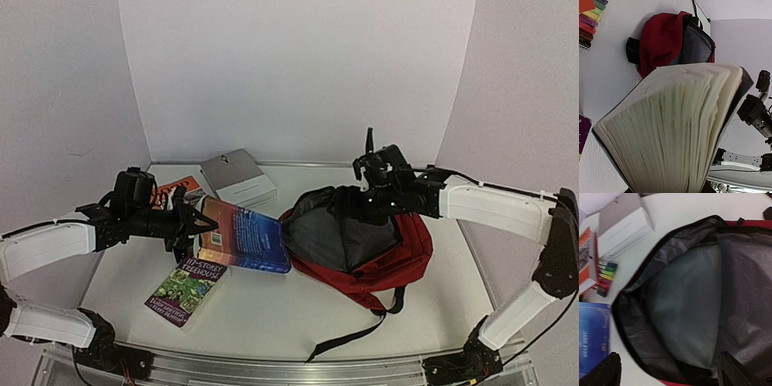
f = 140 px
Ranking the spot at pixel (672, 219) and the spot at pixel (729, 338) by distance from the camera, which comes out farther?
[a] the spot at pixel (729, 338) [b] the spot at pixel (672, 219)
b
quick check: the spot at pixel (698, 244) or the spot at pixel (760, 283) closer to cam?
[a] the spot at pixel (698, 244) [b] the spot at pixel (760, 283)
b
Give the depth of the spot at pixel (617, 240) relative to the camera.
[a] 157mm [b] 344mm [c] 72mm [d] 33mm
b
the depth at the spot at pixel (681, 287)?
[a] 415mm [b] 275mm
b
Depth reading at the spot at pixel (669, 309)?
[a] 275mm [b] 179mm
a
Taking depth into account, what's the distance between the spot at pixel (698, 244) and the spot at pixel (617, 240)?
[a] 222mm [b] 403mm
a
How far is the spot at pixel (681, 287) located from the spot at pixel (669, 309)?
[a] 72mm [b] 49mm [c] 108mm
b
